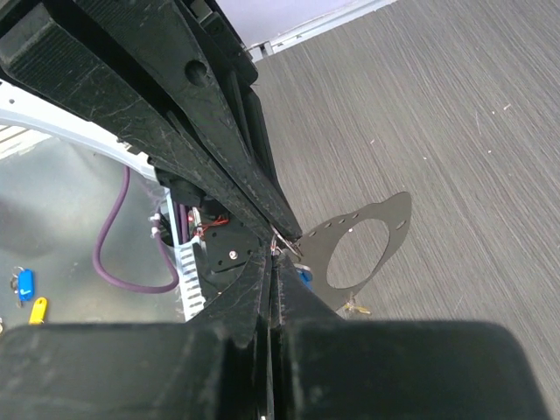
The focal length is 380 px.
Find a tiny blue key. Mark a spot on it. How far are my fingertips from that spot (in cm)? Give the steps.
Where the fingertips would meet: pixel (271, 260), depth ≈ 14.9 cm
Tiny blue key: pixel (27, 275), depth ≈ 55.3 cm
Forward = object depth − fingertip depth = 55.3 − 14.9 = 40.4 cm
Right of the fingertips ≈ -36.8 cm
Down from the fingertips ≈ 7.1 cm
Total distance = √(forward² + right² + down²) = √(40.4² + (-36.8)² + 7.1²) = 55.1 cm
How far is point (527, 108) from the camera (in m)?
0.45
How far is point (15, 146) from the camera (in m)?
0.68
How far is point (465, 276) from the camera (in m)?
0.40
